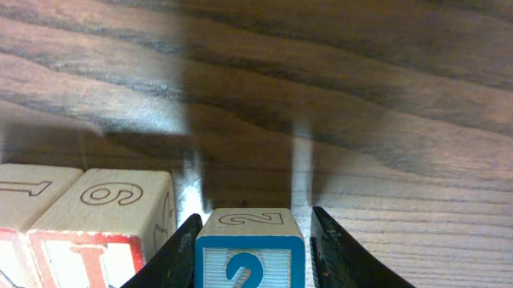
lateral correction for the plain wooden block at (x=23, y=189): left
